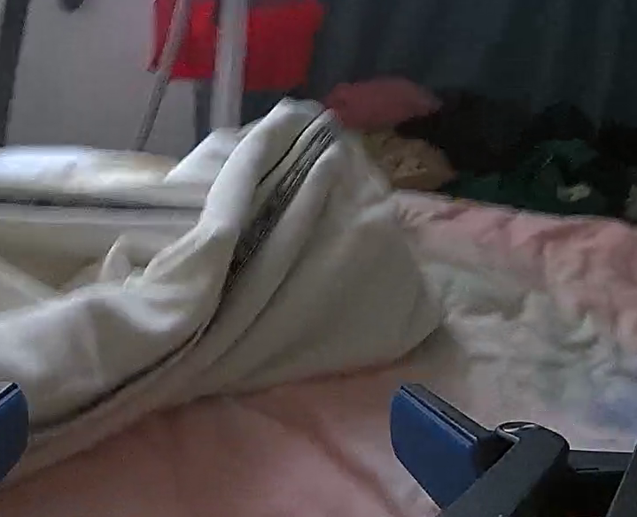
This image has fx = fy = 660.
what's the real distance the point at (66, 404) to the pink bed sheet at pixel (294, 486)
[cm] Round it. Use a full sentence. The real-world distance between the point at (66, 404) and the pink bed sheet at pixel (294, 486) is approximately 13 cm.
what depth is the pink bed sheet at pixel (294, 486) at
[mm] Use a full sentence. From the lens, the pink bed sheet at pixel (294, 486) is about 350 mm away.
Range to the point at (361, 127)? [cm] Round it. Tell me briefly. The point at (361, 127) sits 150 cm from the camera.
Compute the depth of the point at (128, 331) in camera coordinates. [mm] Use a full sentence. Measured from the camera, the point at (128, 331) is 363 mm away.
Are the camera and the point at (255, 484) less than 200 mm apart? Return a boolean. false
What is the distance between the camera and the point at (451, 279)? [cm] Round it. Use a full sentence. The distance between the lens and the point at (451, 279) is 62 cm.
